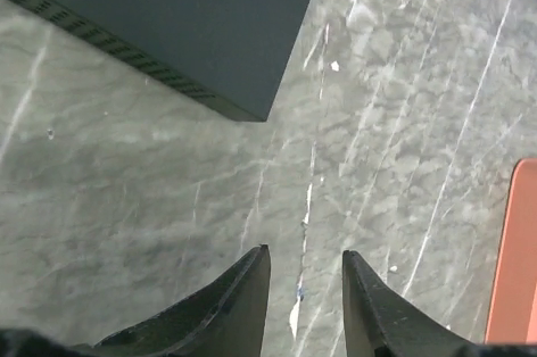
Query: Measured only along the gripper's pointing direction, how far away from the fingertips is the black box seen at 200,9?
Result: 7.2 centimeters
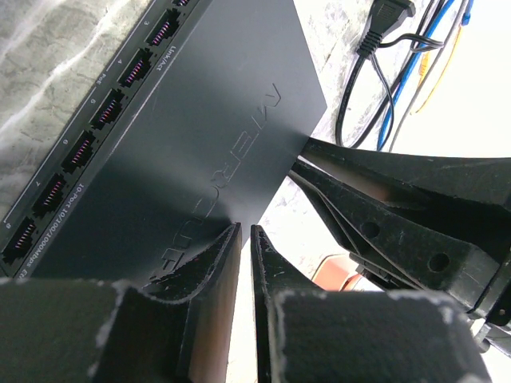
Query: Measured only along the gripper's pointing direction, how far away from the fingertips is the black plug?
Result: 15.1 centimeters
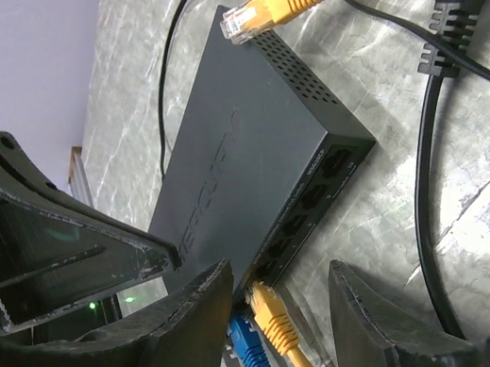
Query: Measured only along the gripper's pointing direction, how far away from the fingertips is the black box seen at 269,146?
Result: 3.3 centimeters
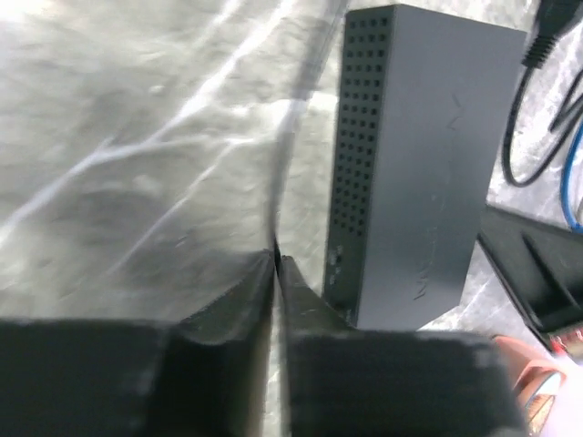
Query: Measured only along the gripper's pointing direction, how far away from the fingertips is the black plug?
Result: 15.3 centimeters
